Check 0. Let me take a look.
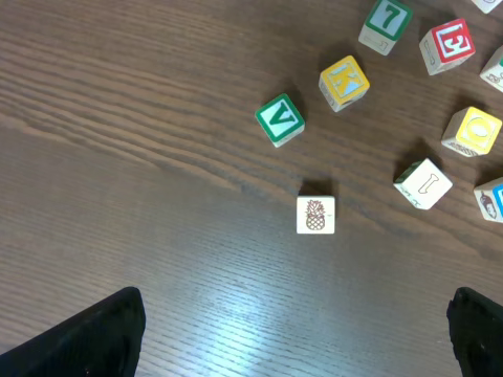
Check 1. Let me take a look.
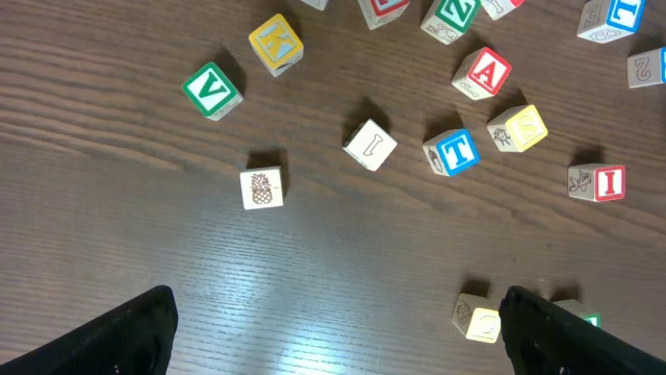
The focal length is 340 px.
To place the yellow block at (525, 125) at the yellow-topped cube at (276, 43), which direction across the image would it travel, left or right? Left.
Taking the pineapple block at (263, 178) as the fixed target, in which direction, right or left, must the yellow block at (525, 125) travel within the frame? Left.
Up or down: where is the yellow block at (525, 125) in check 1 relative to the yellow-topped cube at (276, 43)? Down.
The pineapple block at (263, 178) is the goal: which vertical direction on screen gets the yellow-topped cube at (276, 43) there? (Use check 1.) Down.
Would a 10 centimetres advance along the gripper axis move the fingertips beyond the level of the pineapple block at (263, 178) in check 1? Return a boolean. False
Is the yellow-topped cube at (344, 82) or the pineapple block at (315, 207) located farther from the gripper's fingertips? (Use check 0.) The yellow-topped cube.
